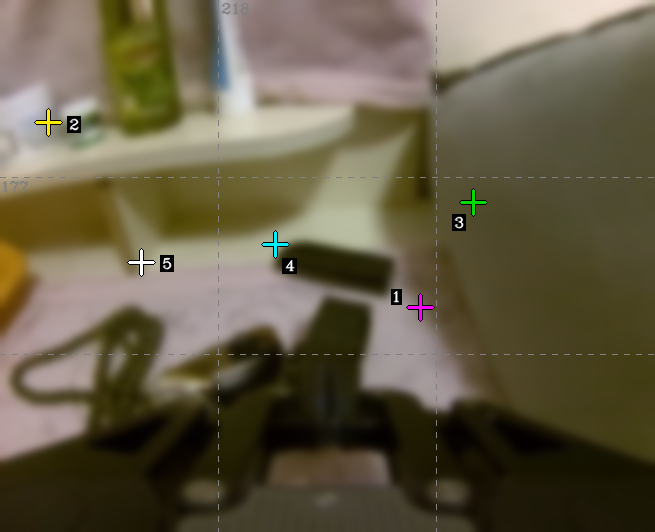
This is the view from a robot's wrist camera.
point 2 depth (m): 0.260
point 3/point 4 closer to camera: point 3
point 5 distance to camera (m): 0.294
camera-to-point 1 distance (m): 0.242
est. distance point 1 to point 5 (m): 0.205
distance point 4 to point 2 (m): 0.214
